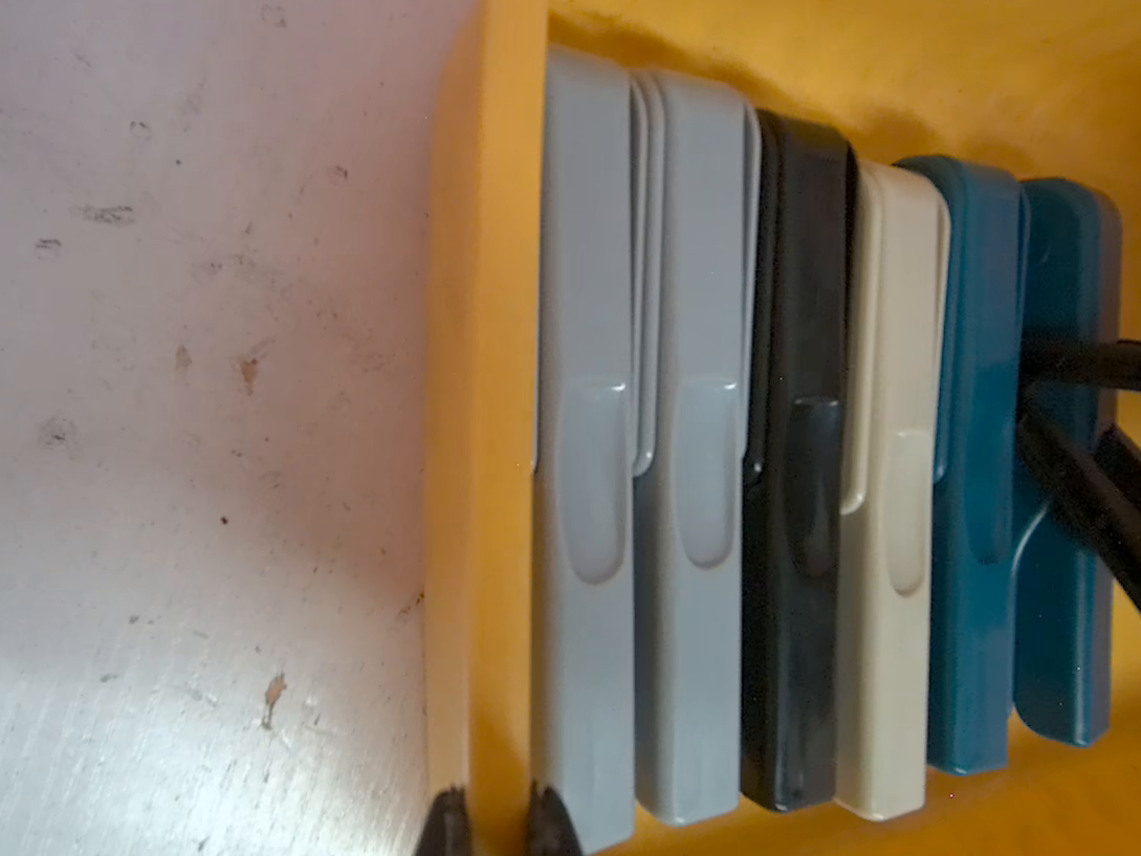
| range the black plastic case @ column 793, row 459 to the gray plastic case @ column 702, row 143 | 64 mm |
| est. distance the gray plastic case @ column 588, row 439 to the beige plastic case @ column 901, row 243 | 88 mm |
